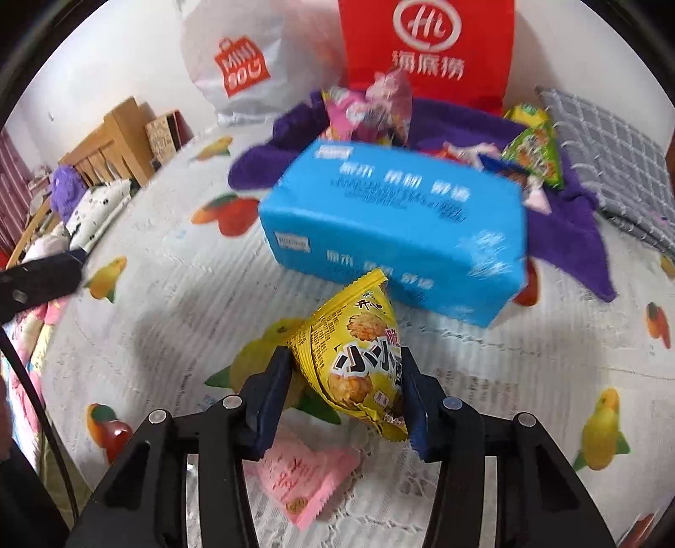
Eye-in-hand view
Between point 430,180 and point 167,141, the one lying at greater depth is point 167,141.
Measured in 3D, the distance from point 151,366 to point 167,141 is 75 cm.
Measured from the camera, the farther of point 151,366 and point 168,187 is point 168,187.
The z-distance from the camera to point 233,217 is 22 cm.
Seen from the camera, point 263,334 lies at a depth of 16 cm.
In this image, the depth of point 525,380 is roughly 13 cm.
